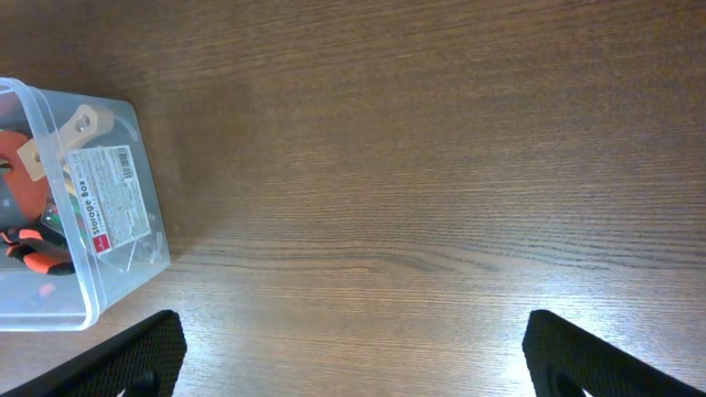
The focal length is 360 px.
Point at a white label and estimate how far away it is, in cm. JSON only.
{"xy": [104, 175], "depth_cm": 27.9}
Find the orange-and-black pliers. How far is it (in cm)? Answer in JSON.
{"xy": [45, 264], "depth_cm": 37.3}
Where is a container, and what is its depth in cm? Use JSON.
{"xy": [86, 149], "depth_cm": 26.7}
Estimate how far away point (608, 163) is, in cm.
24.8
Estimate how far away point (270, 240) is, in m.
0.326
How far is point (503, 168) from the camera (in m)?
0.265
